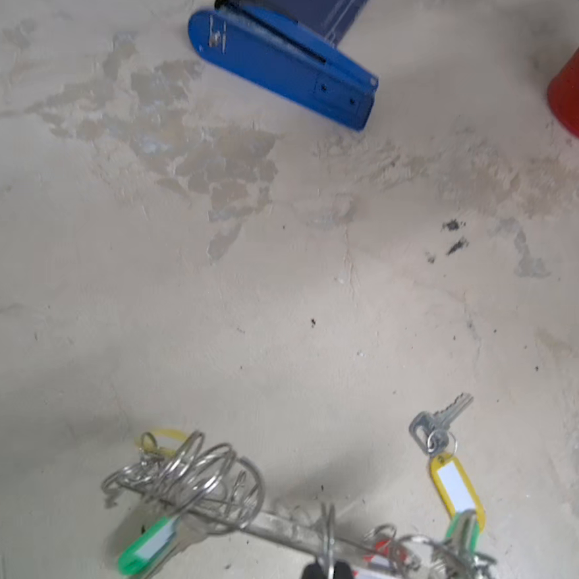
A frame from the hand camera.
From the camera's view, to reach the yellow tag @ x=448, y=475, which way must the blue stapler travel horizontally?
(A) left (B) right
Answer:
(B) right
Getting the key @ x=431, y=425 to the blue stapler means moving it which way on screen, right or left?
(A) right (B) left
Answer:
(B) left
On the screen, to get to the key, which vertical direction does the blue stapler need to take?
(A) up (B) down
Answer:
(B) down
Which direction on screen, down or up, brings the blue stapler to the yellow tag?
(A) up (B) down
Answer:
(B) down
